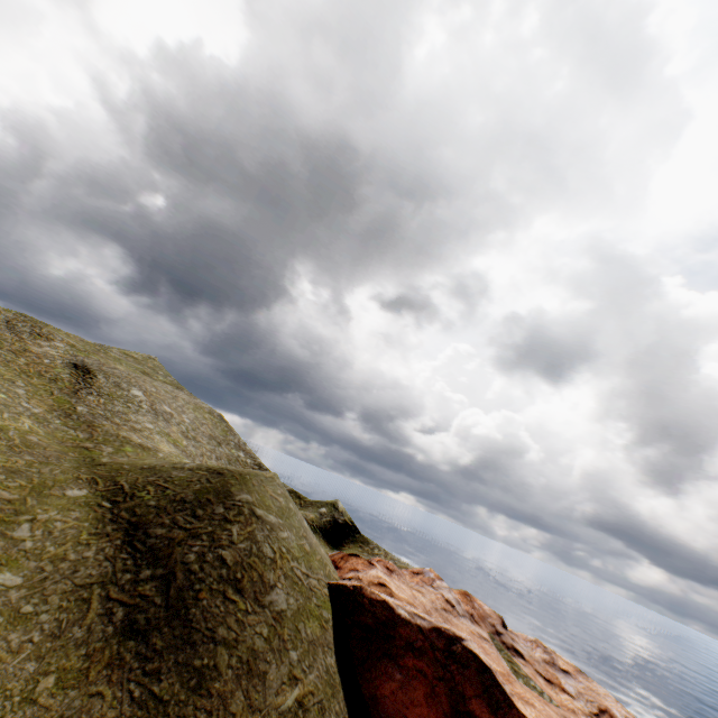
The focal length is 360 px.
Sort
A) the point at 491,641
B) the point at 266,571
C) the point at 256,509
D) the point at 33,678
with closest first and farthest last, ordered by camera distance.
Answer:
the point at 33,678 < the point at 266,571 < the point at 256,509 < the point at 491,641

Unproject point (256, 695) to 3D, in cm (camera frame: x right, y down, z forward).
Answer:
(-474, 1552, 1658)

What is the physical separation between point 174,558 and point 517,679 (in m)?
32.4

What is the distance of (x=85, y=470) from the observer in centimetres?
2588

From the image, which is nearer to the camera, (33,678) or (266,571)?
(33,678)

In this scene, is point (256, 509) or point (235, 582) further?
point (256, 509)

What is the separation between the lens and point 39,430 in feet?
96.9

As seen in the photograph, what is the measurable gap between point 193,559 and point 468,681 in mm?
17801

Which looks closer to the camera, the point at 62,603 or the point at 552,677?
the point at 62,603

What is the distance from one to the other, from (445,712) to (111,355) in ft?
227

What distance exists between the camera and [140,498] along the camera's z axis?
23344 mm

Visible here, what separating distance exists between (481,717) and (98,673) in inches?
790

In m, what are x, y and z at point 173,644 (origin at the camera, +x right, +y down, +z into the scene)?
(-8.46, 13.01, 16.36)

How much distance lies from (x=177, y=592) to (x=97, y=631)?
338 cm

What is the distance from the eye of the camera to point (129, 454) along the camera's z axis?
31.2m

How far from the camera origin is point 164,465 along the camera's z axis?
2850cm

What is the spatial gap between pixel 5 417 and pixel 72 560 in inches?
687

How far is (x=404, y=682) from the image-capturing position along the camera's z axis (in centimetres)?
2150

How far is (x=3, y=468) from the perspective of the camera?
22484 mm

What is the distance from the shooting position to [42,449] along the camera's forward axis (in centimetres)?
2664

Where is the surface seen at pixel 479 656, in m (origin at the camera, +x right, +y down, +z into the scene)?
(7.47, 18.46, 22.25)

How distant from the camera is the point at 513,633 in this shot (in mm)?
38656

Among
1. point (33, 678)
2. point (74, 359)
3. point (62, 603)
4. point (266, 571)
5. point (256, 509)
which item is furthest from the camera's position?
point (74, 359)
